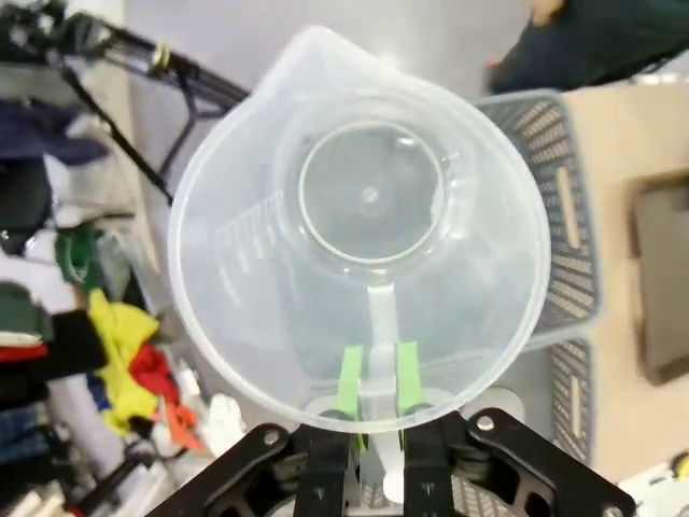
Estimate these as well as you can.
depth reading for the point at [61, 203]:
4.0 feet
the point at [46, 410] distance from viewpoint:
2.9 feet
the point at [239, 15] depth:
4.4 feet
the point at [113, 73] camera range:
4.6 feet
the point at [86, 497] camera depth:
3.7 feet
